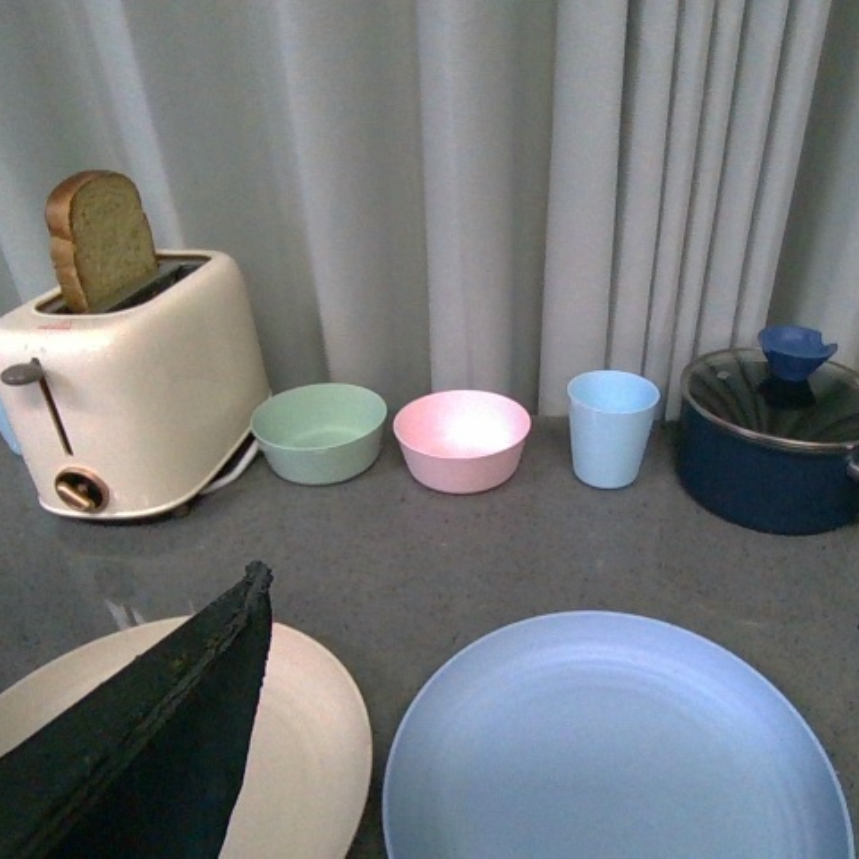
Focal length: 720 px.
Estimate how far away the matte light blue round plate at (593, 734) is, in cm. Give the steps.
True size ≈ 21.3 cm
Edges: (398, 735), (813, 735)
Apparent size = 813 - 398 = 415 px
Depth = focal length · true size / apparent size = 720 · 21.3 / 415 = 37.0 cm
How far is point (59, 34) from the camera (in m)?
0.571
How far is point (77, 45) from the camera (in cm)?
57.3
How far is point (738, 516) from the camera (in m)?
0.549
